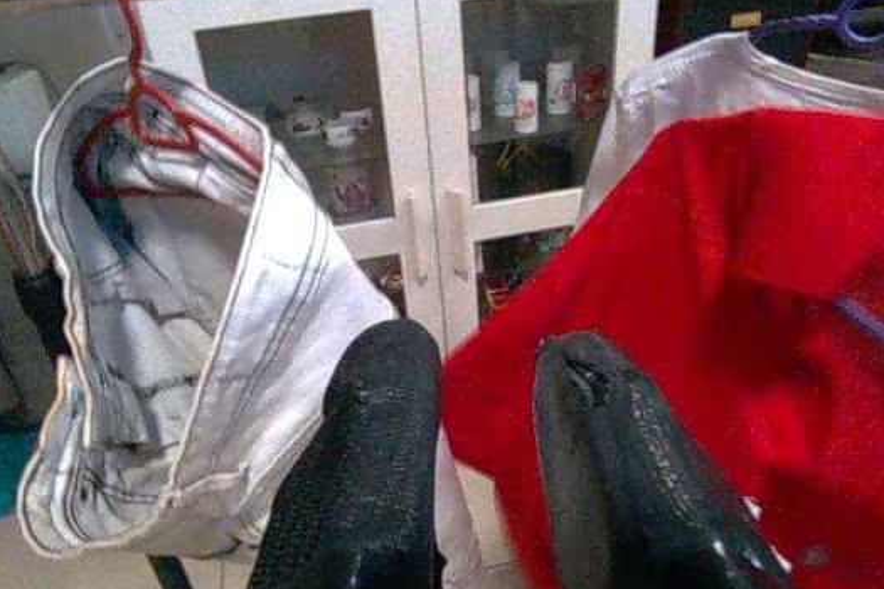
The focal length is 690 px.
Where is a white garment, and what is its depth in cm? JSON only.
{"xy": [238, 313], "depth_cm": 29.7}
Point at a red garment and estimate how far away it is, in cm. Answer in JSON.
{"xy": [751, 217], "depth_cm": 33.4}
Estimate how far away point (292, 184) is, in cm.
31.6
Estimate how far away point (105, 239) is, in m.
0.492
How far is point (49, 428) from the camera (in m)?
0.395
